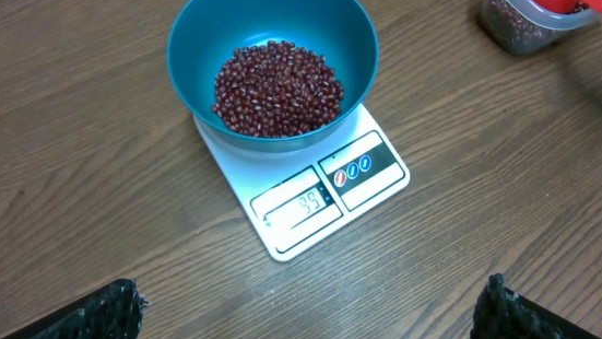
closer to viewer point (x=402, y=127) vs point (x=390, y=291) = point (x=390, y=291)
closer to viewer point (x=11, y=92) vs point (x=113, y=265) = point (x=113, y=265)
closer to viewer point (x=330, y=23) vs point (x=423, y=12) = point (x=330, y=23)
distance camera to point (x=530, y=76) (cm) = 39.9
